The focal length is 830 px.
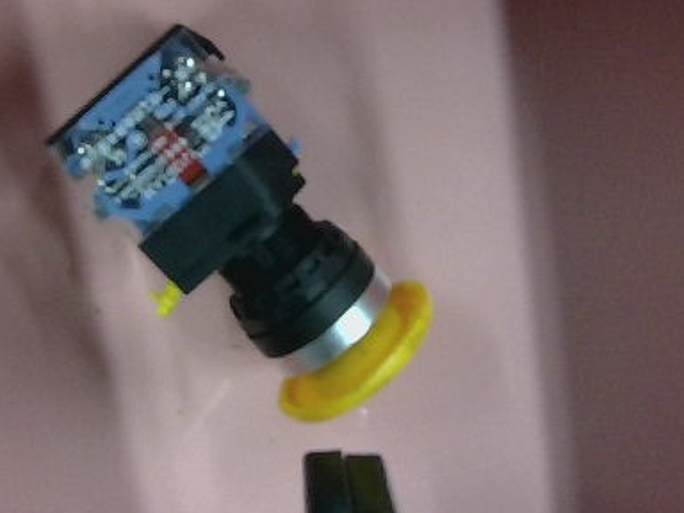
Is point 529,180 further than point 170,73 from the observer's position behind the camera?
Yes

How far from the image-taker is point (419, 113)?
0.598 ft

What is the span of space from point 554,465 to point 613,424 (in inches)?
0.70

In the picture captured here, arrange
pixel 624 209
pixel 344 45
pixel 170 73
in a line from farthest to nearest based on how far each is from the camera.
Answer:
1. pixel 624 209
2. pixel 344 45
3. pixel 170 73

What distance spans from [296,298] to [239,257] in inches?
0.52

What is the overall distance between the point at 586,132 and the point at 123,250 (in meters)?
0.11

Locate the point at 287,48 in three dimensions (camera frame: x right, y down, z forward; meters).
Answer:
(-0.011, -0.044, 0.173)

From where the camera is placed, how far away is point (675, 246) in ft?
0.67

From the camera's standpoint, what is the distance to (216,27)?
0.554ft

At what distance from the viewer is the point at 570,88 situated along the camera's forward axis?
18.7 centimetres

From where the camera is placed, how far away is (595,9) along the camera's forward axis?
18.3 centimetres

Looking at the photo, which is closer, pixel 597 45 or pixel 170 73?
pixel 170 73

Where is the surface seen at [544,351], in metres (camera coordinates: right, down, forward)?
(0.048, 0.023, 0.205)

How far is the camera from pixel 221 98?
0.14 metres

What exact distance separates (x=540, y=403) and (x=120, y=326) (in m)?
0.10

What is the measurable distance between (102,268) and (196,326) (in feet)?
0.08

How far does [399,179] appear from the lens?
18.6 cm

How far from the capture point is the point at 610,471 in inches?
8.60

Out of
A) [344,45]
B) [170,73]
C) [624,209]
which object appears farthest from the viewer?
[624,209]

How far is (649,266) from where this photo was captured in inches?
8.00

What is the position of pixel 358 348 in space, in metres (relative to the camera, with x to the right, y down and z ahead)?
(0.003, 0.017, 0.160)

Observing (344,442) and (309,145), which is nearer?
(309,145)

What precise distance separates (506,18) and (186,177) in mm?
81
